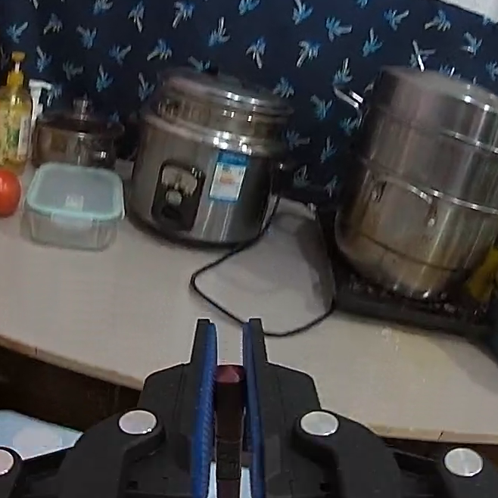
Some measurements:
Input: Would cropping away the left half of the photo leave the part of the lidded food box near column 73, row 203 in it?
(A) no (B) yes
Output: A
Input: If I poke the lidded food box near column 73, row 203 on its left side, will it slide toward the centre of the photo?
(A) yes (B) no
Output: A
